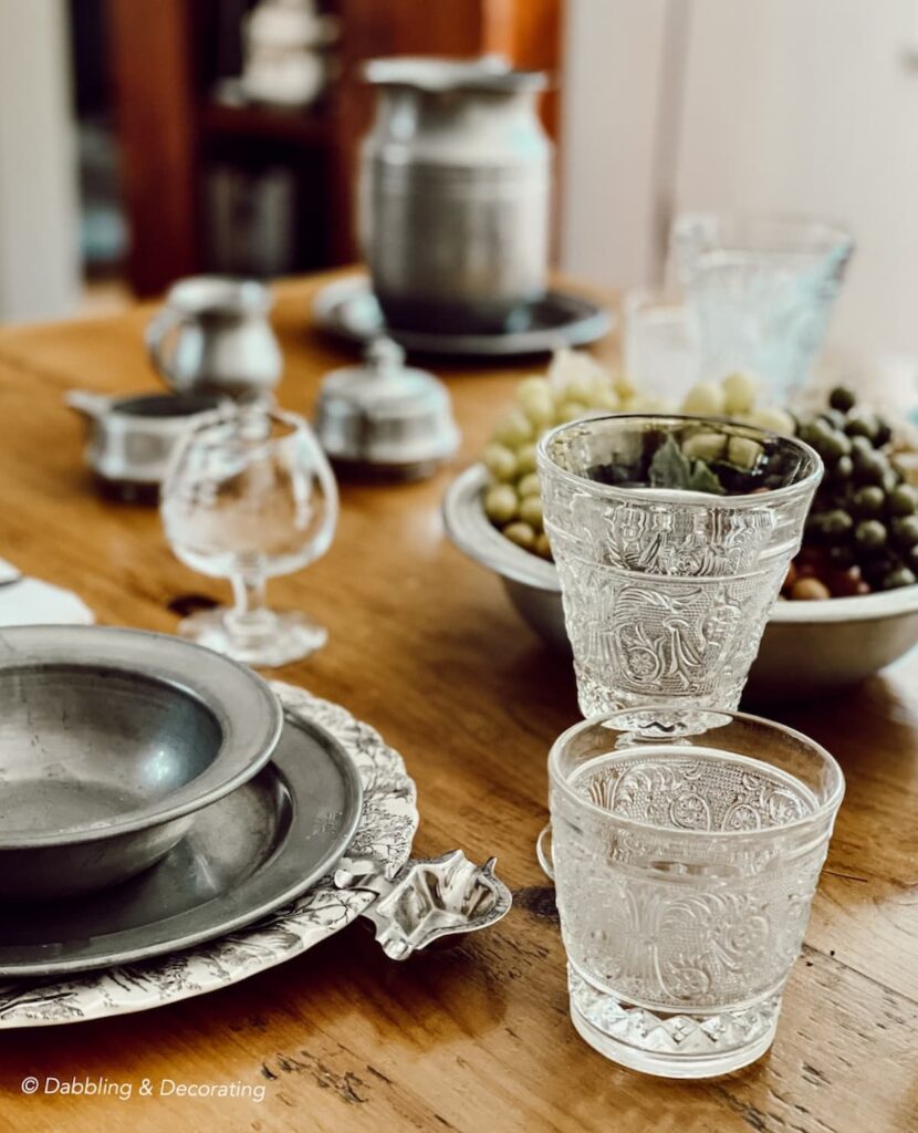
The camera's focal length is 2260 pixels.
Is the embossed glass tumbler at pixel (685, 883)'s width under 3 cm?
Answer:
nope
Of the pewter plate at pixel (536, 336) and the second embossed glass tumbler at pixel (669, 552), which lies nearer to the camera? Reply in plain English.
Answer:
The pewter plate at pixel (536, 336) and the second embossed glass tumbler at pixel (669, 552) differ in depth, and the closer of them is the second embossed glass tumbler.
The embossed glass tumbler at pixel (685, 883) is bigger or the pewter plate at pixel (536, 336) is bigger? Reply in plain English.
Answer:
Comparing the embossed glass tumbler at pixel (685, 883) and the pewter plate at pixel (536, 336), the one that measures more along its longest axis is the pewter plate.
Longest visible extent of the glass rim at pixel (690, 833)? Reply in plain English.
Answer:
The longest measurement of the glass rim at pixel (690, 833) is around 8.7 cm.
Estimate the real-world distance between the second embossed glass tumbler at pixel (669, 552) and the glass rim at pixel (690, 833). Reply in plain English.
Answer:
The real-world distance between the second embossed glass tumbler at pixel (669, 552) and the glass rim at pixel (690, 833) is approximately 13.1 cm.
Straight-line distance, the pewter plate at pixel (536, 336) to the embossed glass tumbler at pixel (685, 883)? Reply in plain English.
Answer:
The straight-line distance between the pewter plate at pixel (536, 336) and the embossed glass tumbler at pixel (685, 883) is 82.9 cm.
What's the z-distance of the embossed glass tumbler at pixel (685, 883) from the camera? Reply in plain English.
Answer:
The embossed glass tumbler at pixel (685, 883) sits 65.2 cm from the camera.
